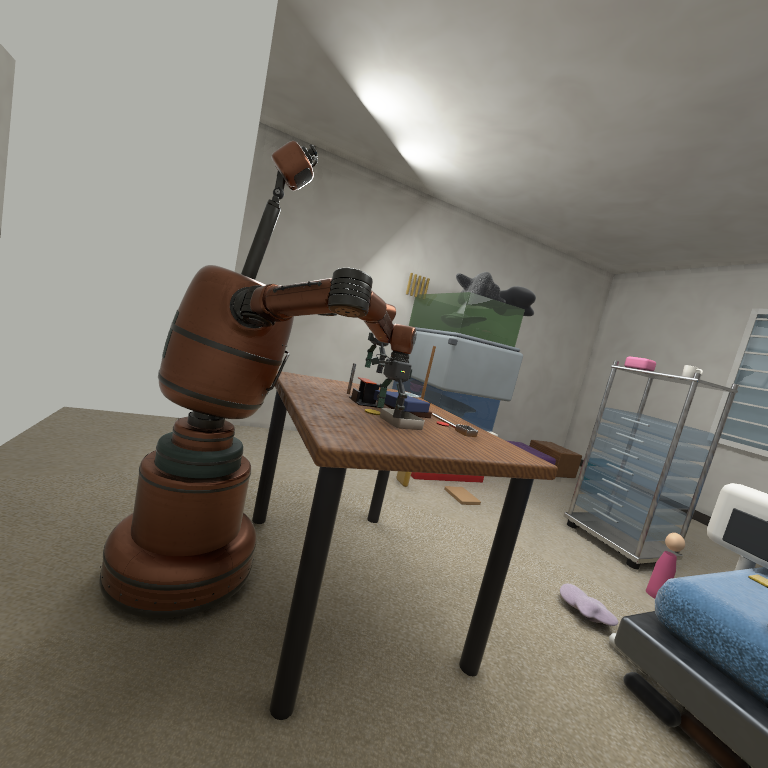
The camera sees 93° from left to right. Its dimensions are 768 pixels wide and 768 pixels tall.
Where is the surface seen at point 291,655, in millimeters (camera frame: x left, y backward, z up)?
(248, -971, -727)

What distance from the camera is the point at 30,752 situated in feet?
2.68

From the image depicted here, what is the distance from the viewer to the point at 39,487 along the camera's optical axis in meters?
1.78

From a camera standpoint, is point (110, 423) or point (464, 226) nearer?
point (110, 423)

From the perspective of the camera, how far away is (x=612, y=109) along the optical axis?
197.0 centimetres

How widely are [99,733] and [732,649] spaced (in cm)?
181.4

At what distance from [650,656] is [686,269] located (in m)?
4.28

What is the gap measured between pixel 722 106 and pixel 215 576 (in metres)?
3.09

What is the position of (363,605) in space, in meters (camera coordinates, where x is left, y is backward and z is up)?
(0.084, -1.484, -0.907)

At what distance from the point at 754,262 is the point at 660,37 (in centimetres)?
310.1

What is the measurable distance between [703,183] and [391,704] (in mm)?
3419

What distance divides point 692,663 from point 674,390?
357.8cm

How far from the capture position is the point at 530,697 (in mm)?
1237

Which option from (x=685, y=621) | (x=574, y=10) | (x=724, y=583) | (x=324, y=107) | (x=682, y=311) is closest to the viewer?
(x=685, y=621)

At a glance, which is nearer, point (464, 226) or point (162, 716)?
point (162, 716)

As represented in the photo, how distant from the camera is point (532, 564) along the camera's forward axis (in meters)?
2.09

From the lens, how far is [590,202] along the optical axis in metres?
3.03

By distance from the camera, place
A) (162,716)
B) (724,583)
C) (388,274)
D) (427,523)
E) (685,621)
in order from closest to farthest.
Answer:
(162,716) < (685,621) < (724,583) < (427,523) < (388,274)

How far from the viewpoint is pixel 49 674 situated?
98.1 cm

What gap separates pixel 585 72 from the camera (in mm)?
1774

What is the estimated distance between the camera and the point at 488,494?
3.03 meters

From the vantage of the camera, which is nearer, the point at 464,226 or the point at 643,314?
the point at 464,226

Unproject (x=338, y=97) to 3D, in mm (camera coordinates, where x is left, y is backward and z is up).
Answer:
(301, -2397, 1894)
